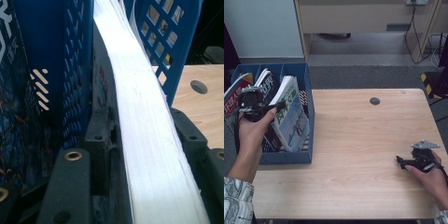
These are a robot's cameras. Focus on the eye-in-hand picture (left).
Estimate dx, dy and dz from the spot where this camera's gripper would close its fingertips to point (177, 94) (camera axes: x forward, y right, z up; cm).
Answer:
(37.8, 14.6, 4.9)

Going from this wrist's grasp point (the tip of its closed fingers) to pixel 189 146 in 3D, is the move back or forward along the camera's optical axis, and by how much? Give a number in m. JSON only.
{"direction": "back", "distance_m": 0.038}

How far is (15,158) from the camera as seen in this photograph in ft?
0.527

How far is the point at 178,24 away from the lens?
16.9cm

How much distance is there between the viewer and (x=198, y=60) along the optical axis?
167.1cm

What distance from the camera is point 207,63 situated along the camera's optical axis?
1.718 meters

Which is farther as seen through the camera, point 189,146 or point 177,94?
point 177,94

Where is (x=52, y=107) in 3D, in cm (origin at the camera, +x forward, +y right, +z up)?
(30.3, -8.9, 0.8)

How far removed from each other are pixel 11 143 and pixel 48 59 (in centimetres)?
11.9

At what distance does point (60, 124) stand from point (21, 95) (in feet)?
0.431

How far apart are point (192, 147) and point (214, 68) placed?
2.027ft

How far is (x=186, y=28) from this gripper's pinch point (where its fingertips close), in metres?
0.100

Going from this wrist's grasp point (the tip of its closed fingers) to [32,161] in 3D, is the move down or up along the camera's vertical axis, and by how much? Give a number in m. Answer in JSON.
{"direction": "down", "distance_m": 0.045}

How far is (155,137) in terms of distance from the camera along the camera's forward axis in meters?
0.074

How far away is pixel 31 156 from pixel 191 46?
1.678 m

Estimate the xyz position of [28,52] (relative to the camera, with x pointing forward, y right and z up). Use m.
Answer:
(0.221, -0.091, 0.065)

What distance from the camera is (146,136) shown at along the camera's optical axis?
0.242 ft

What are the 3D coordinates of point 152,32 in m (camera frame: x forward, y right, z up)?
(0.208, 0.042, 0.083)

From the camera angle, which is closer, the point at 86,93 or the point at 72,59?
the point at 86,93

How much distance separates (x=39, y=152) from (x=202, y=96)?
0.423 metres

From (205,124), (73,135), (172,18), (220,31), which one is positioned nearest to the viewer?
(172,18)

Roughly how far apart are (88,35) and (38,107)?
0.165 m

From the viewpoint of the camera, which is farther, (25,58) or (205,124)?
(205,124)

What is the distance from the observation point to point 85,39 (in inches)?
4.86

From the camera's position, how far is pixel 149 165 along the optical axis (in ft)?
0.220

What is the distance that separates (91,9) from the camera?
100 millimetres

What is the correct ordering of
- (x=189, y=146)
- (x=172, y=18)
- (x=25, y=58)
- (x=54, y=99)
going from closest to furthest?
1. (x=189, y=146)
2. (x=172, y=18)
3. (x=25, y=58)
4. (x=54, y=99)
